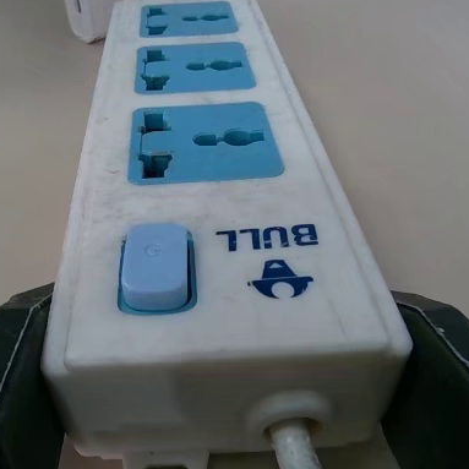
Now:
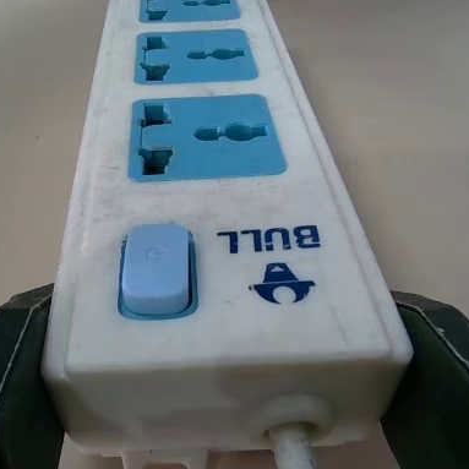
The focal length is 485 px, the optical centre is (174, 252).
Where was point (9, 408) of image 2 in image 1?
on the gripper
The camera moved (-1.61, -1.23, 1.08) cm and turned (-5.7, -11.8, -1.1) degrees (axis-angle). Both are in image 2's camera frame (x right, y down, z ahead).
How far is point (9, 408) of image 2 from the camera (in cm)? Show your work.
Match in image 1: it moves with the camera, so can't triangulate
Depth ≈ 6.1 cm
